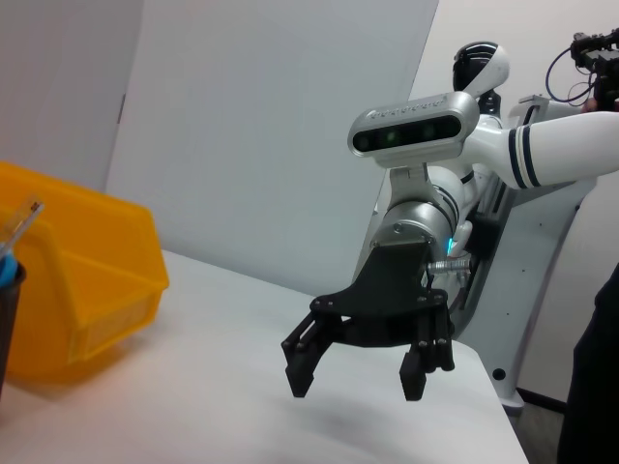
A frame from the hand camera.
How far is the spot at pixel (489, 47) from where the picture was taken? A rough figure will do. About 2.0 m.
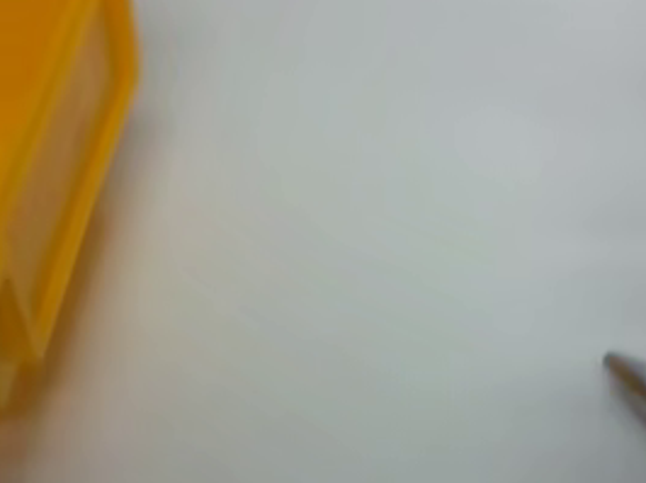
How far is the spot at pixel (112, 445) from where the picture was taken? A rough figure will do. About 0.3 m.
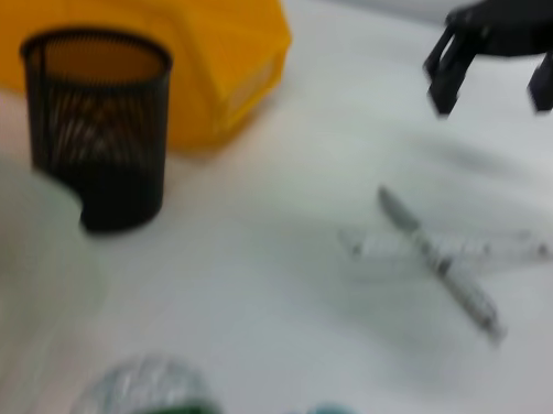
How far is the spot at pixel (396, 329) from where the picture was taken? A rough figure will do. About 0.4 m.
